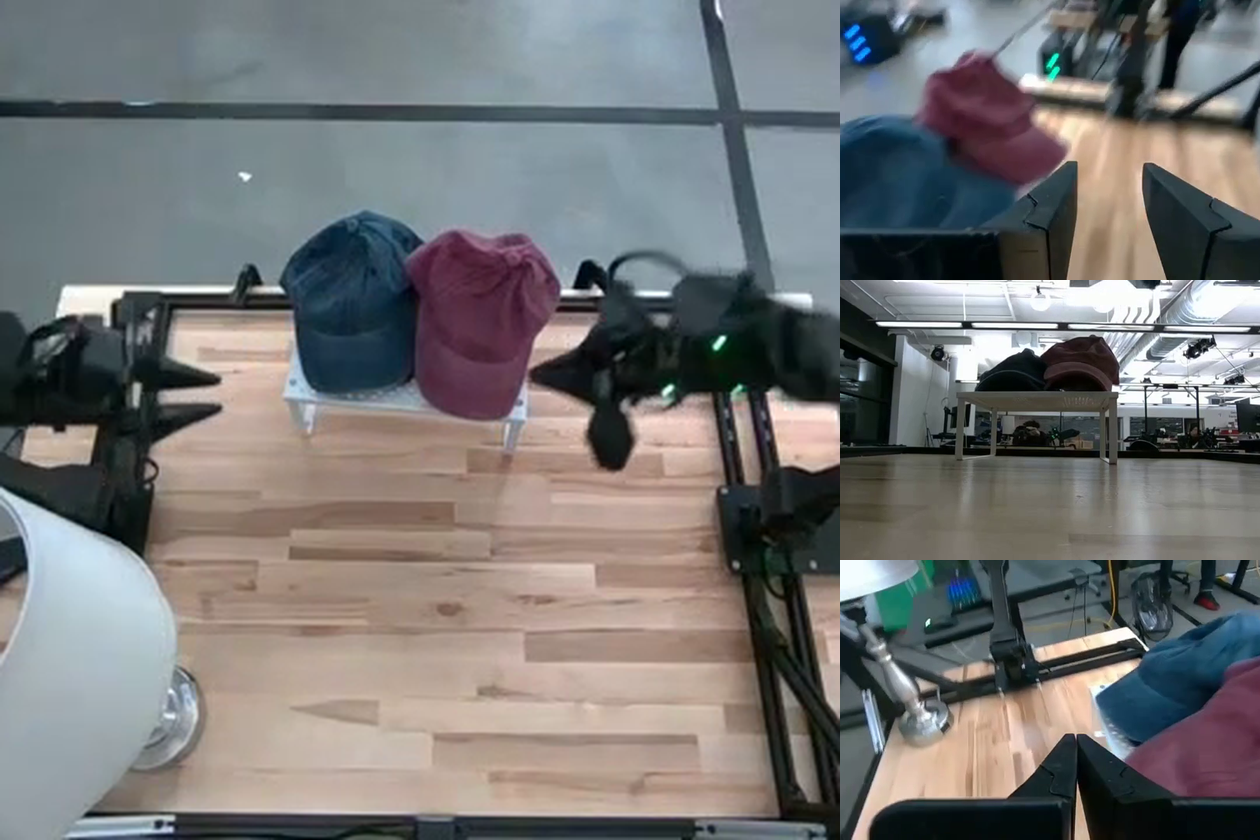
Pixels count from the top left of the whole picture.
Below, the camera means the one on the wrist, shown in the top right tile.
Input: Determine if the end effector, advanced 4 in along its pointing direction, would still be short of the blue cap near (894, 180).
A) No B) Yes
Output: B)
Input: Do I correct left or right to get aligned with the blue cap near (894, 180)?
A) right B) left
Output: B)
